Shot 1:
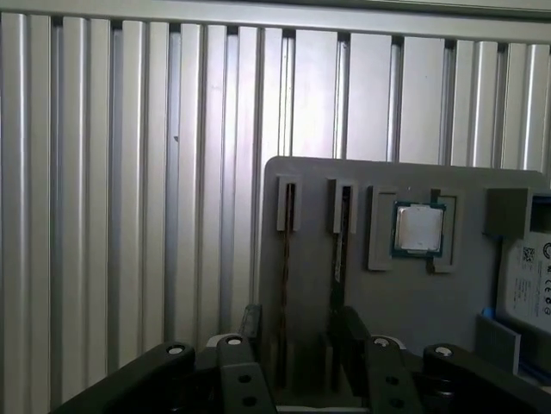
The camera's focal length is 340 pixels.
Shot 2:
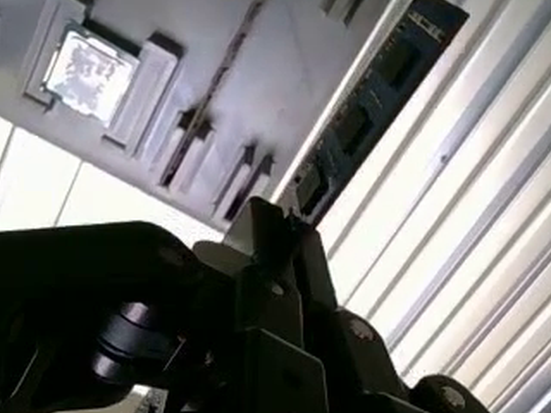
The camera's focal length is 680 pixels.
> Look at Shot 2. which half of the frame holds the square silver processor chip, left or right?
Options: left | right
left
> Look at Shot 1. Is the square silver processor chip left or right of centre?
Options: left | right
right
